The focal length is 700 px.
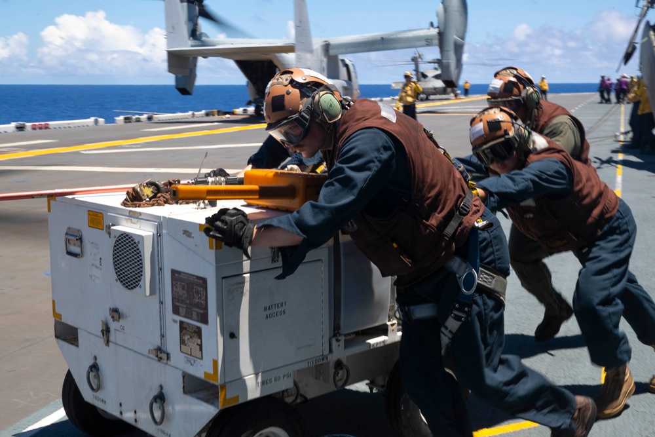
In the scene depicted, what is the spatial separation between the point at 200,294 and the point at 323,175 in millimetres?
818

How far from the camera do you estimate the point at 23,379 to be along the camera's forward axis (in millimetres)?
4914

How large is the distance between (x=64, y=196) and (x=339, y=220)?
1.60m

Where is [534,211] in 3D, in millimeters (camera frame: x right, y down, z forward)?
(1274, -44, 4285)

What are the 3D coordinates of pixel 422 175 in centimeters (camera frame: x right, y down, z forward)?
(41, -18, 302)

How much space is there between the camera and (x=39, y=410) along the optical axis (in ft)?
14.5

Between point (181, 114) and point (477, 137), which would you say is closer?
point (477, 137)

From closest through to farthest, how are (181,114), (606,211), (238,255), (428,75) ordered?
1. (238,255)
2. (606,211)
3. (181,114)
4. (428,75)

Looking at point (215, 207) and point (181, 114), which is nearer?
point (215, 207)

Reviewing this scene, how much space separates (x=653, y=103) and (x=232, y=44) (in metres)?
22.8

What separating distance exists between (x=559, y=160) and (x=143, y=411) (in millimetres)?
2591

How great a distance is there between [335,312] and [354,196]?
820mm

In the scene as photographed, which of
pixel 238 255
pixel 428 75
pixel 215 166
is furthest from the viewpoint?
pixel 428 75

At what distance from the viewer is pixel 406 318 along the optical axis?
3.37 meters

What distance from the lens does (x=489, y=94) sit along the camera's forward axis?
4961 mm

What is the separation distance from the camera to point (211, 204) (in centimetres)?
338

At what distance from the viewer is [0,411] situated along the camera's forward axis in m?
4.41

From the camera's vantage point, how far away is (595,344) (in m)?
4.18

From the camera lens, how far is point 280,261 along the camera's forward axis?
3.10 m

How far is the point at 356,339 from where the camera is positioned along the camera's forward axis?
3.60 metres

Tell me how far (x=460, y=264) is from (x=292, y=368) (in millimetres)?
915

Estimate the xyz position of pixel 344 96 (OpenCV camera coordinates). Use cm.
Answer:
(8, -58, 332)

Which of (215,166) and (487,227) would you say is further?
(215,166)
